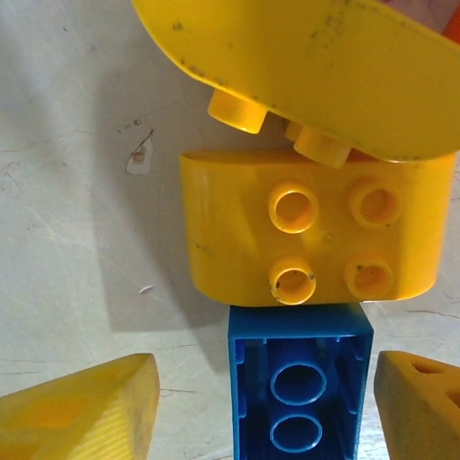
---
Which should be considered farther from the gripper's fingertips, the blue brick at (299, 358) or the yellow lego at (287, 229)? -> The yellow lego
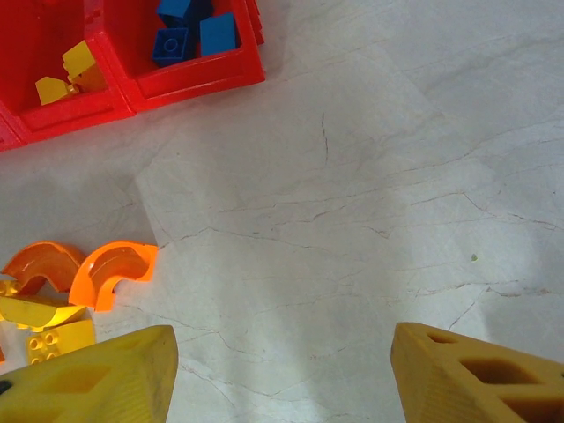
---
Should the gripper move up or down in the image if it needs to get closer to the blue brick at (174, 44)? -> Up
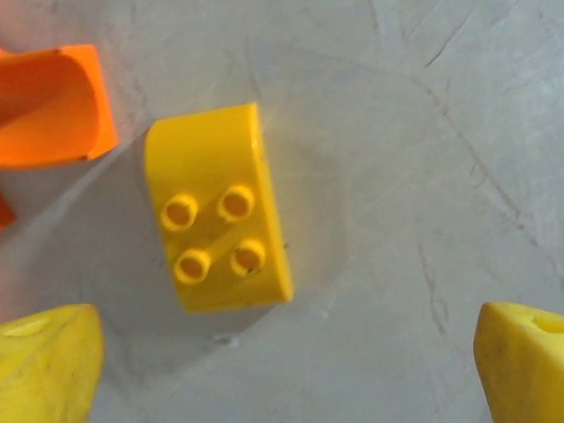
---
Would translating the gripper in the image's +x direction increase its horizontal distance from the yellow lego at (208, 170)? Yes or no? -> Yes
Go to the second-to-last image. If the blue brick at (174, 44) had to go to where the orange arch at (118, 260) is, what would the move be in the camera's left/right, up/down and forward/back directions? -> 46 mm to the left; 194 mm down; 11 mm back
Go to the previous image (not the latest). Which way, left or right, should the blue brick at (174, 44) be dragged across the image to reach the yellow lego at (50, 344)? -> Left
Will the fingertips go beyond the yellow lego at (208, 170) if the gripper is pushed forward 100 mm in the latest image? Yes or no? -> Yes
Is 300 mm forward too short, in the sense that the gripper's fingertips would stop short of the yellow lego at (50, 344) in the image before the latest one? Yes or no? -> No
